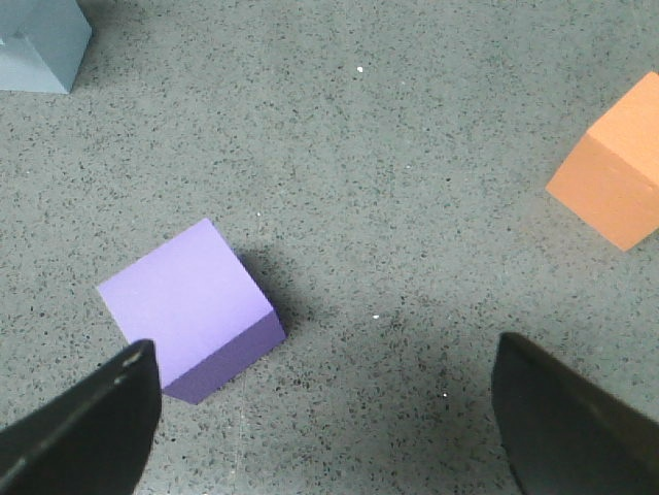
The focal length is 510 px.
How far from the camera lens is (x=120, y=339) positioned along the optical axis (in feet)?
0.945

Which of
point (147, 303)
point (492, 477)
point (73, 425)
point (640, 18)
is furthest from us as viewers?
point (640, 18)

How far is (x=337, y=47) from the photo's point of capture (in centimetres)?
37.0

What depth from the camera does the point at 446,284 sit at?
0.297 m

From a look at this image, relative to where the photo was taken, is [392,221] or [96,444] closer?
[96,444]

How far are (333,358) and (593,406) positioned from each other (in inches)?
8.13

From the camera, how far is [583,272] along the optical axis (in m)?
0.298

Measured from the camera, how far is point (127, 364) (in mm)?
99

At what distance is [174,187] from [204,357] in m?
0.139

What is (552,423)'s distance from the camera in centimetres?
9.1

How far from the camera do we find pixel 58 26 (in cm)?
33.9

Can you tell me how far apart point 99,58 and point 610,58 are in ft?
1.197

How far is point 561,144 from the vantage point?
1.095ft

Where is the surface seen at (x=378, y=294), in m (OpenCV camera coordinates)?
(0.030, 0.034, 0.296)

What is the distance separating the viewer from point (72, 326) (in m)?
0.292

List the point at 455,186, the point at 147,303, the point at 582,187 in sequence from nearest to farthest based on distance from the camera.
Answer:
the point at 147,303
the point at 582,187
the point at 455,186

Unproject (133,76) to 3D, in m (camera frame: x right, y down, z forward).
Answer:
(-0.137, -0.112, 0.363)

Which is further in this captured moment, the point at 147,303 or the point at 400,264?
the point at 400,264

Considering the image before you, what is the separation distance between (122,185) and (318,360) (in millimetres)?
169

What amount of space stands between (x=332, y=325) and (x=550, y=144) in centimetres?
18.6

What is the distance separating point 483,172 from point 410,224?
0.061 metres

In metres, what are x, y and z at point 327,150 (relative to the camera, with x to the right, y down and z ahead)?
(0.001, -0.057, 0.336)

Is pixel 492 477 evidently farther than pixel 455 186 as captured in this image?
No
